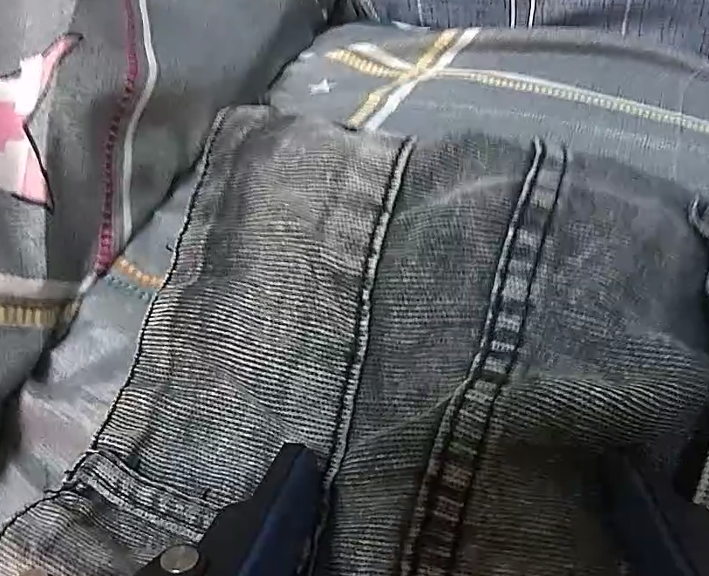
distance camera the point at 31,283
16.9 centimeters

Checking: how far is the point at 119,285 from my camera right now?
20.0 centimeters

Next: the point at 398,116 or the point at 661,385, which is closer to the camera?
the point at 661,385

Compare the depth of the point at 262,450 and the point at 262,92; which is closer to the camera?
the point at 262,450

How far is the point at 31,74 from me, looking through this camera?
18.3 centimeters

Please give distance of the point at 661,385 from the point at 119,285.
19.0 centimeters

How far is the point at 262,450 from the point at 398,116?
20.1 centimeters

